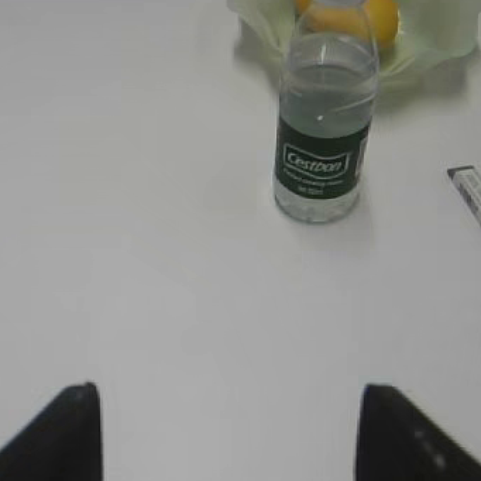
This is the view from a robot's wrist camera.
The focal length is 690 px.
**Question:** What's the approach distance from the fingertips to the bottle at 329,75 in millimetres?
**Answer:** 303 mm

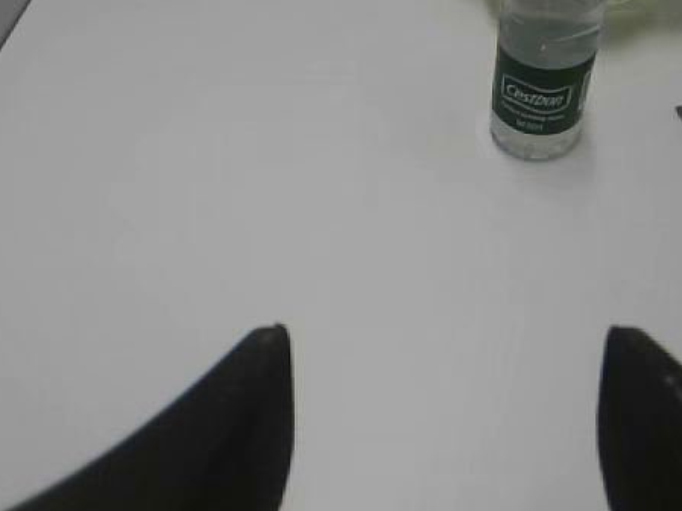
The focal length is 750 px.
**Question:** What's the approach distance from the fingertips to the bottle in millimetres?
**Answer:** 309 mm

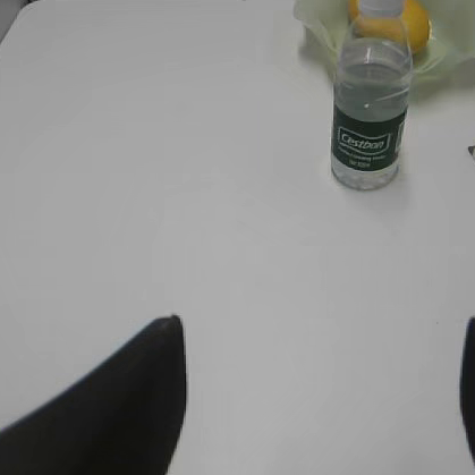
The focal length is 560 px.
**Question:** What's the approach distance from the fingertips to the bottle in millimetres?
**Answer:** 307 mm

